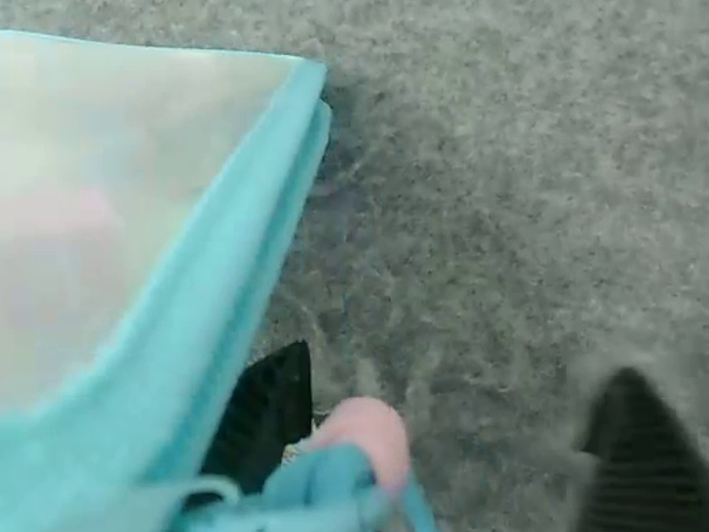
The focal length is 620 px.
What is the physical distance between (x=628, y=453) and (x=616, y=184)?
107mm

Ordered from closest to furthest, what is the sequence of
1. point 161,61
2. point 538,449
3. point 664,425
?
point 664,425, point 538,449, point 161,61

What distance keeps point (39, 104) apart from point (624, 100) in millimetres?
205

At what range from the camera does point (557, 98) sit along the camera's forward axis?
0.197m

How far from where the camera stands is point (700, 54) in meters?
0.190

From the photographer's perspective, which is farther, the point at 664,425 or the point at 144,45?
the point at 144,45

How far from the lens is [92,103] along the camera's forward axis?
8.85 inches

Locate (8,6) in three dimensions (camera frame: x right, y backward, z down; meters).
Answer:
(-0.147, -0.262, -0.111)

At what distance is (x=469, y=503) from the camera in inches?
6.63

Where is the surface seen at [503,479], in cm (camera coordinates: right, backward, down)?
(4.0, -16.8, 5.7)

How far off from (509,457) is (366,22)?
15.3 centimetres

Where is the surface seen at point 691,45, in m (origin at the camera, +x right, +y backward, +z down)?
(0.103, -0.192, -0.067)

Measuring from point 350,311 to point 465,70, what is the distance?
8.9 centimetres

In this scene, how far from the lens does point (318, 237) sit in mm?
201

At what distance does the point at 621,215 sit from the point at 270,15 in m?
0.144

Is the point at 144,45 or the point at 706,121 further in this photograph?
the point at 144,45

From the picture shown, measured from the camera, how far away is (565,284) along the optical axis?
17.9 centimetres

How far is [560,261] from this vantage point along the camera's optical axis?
0.182 meters

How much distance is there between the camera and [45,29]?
0.251 meters

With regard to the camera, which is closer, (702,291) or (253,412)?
(253,412)

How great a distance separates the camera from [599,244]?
181 millimetres

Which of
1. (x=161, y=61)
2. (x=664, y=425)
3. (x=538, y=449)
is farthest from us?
(x=161, y=61)

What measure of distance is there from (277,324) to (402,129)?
0.076 m
